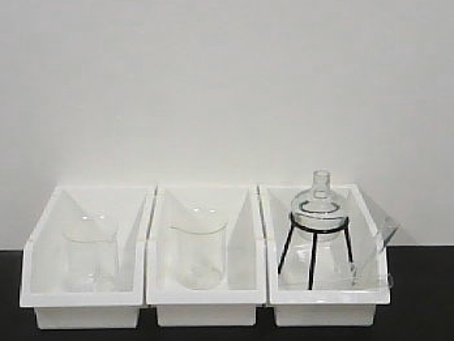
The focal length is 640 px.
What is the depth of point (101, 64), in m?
0.924
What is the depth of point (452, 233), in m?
1.050
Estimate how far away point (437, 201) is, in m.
1.029
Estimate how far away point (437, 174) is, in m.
1.006
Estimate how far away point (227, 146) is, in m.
0.981
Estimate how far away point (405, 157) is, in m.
0.987
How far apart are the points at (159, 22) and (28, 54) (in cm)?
19.6
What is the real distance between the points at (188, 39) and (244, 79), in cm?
9.9
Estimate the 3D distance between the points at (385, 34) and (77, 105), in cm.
45.8
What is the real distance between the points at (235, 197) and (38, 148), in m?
0.309
